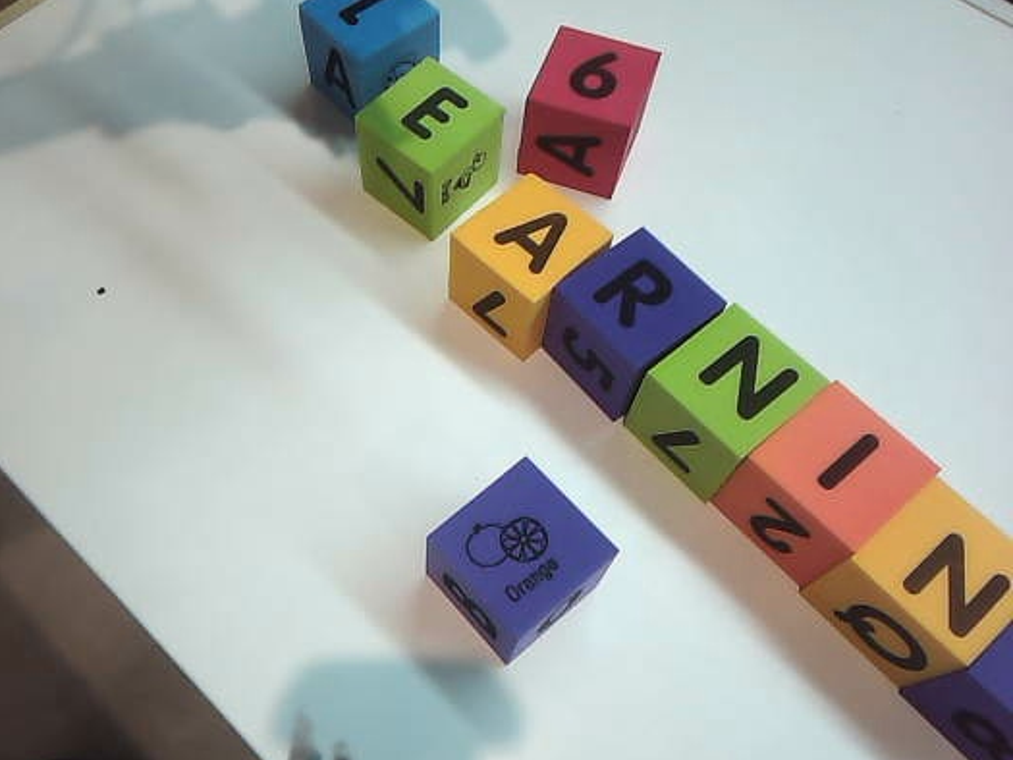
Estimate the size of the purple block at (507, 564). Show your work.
Real span ≈ 6.2 cm
Edges: (457, 608), (574, 507)
Apparent span = √((574 - 457)² + (608 - 507)²) = 155 px
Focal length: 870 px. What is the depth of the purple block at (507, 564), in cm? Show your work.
Depth = focal length × real span / apparent span = 870 × 6.2 / 155 = 34.8 cm
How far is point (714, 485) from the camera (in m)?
0.363
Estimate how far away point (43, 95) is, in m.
0.487
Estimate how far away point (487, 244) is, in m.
0.379
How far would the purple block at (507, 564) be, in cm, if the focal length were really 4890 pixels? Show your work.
Depth = focal length × real span / apparent span = 4890 × 6.2 / 155 = 195.6 cm
